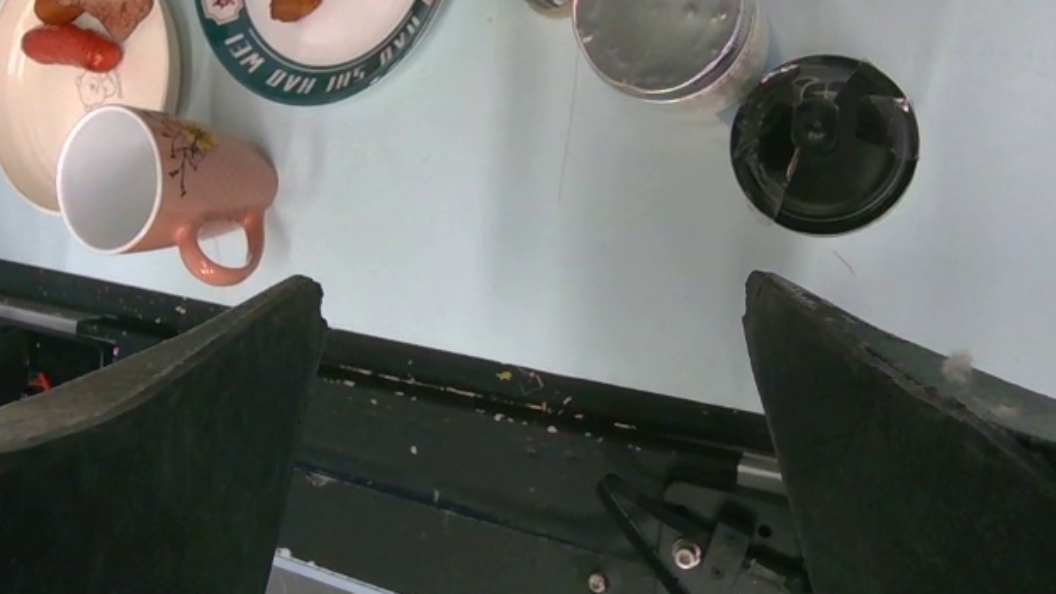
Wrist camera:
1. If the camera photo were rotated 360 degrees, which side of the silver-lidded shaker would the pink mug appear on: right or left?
left
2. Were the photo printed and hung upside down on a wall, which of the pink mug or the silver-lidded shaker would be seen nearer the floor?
the silver-lidded shaker
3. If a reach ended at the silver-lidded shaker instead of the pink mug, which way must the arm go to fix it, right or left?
left
